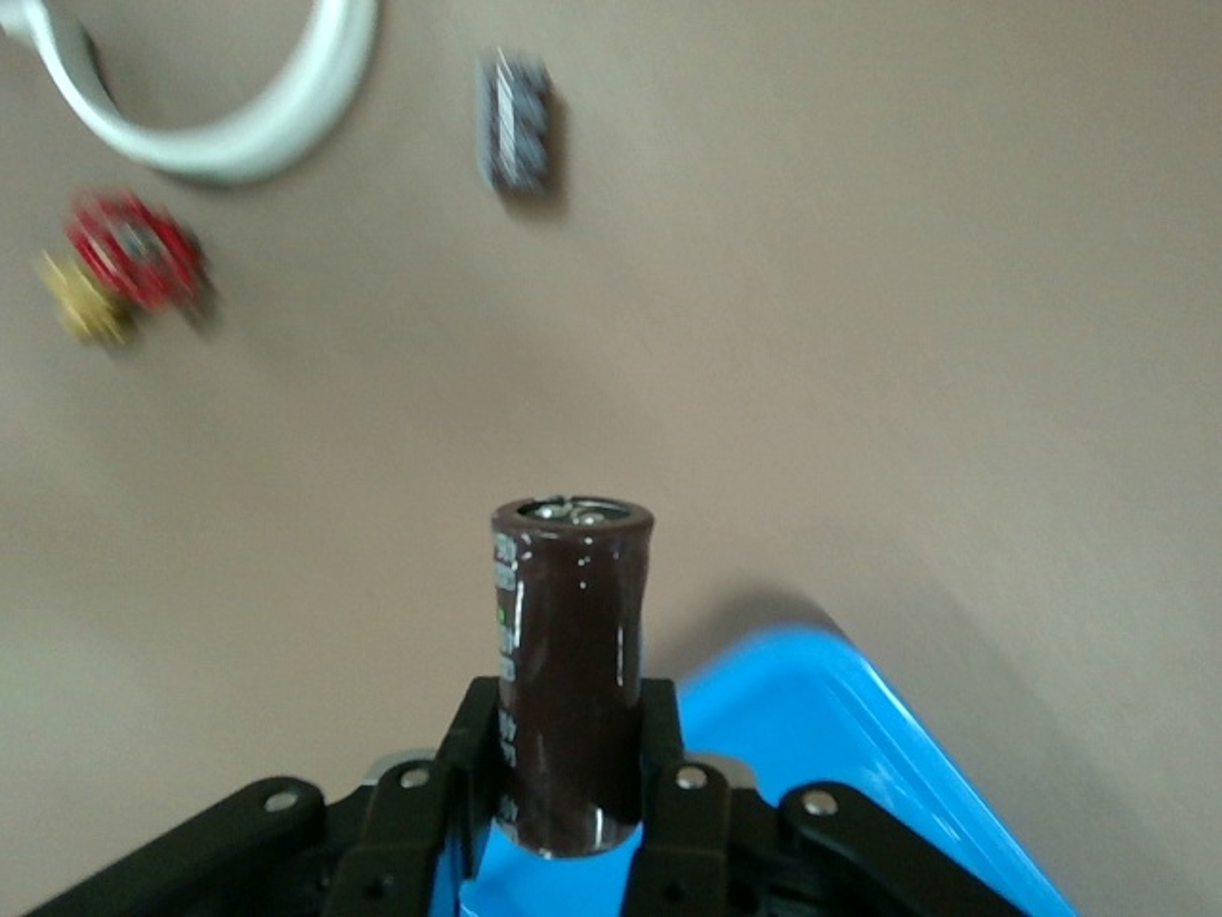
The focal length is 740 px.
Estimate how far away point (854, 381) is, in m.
0.31
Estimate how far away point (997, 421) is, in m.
0.30
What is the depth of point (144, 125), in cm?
35.6
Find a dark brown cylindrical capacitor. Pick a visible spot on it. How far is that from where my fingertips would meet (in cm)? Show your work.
Where the fingertips would meet: at (570, 746), depth ≈ 16.4 cm
Dark brown cylindrical capacitor: at (569, 553), depth ≈ 12.1 cm
Ahead = object depth − fingertip depth = 12.1 − 16.4 = -4.3 cm
Right of the fingertips ≈ 0.3 cm
Down from the fingertips ≈ -4.8 cm
Total distance = √(ahead² + right² + down²) = √((-4.3)² + 0.3² + (-4.8)²) = 6.5 cm
